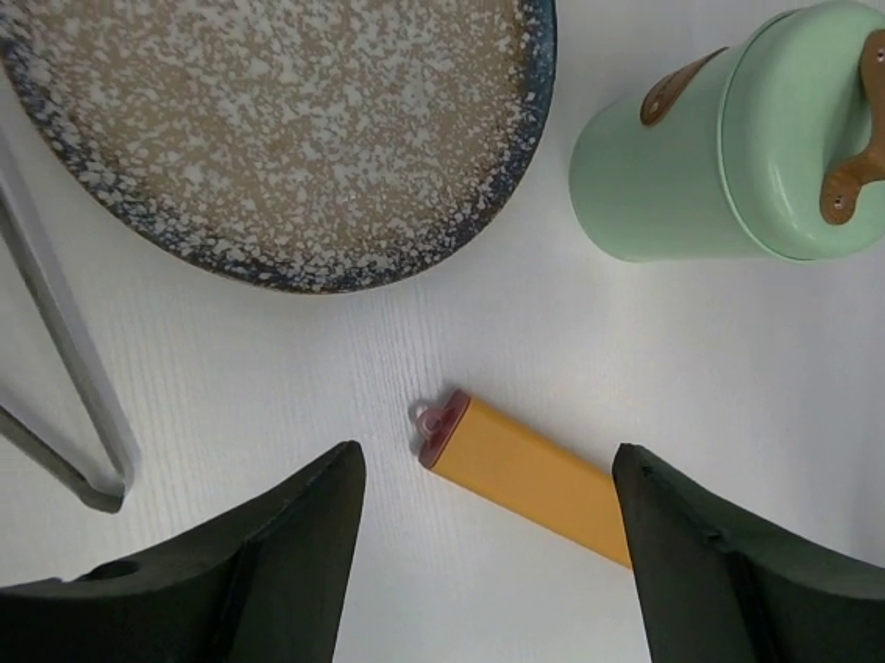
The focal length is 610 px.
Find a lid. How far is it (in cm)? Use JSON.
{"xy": [806, 163], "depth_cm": 24.8}
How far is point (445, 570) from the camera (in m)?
0.398
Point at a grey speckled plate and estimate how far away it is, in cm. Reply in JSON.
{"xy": [309, 147], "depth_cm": 32.2}
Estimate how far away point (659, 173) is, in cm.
30.2
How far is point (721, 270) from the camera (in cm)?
43.7
